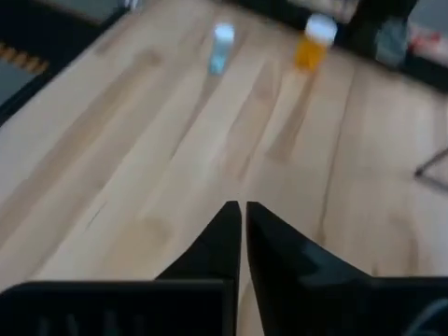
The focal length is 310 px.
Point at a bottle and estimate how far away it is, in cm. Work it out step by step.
Position in the image: (316, 41)
Opposite edges: (302, 38), (328, 48)
Size in the image = √((328 − 302)² + (48 − 38)²) = 28 px
Physical size ≈ 4.2 cm
Depth = focal length × physical size / size in the image = 310 × 4.2 / 28 = 46.5 cm
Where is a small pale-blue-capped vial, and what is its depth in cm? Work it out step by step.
Position in the image: (223, 29)
Opposite edges: (218, 73), (225, 23)
Size in the image = √((225 − 218)² + (73 − 23)²) = 50 px
Physical size ≈ 6.9 cm
Depth = focal length × physical size / size in the image = 310 × 6.9 / 50 = 42.8 cm
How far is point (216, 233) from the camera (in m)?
0.079
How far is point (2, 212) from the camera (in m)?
0.293
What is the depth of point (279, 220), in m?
0.090
